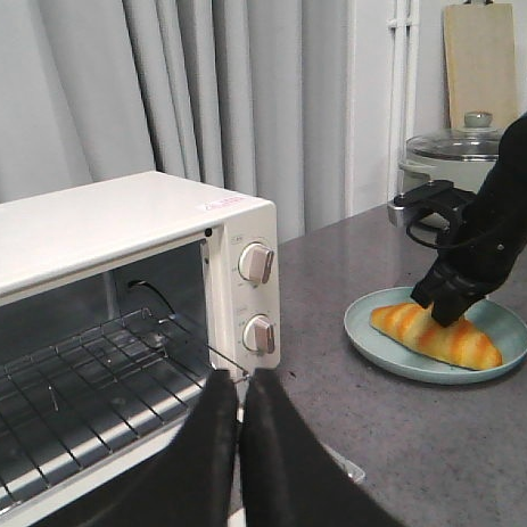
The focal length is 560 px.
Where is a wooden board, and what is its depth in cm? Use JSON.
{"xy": [479, 58], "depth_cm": 121.6}
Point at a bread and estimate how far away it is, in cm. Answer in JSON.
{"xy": [436, 335], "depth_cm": 60.5}
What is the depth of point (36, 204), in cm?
54.1
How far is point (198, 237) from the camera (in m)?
0.473
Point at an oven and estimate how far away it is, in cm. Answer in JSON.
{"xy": [48, 239], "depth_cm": 44.3}
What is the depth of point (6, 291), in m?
0.368
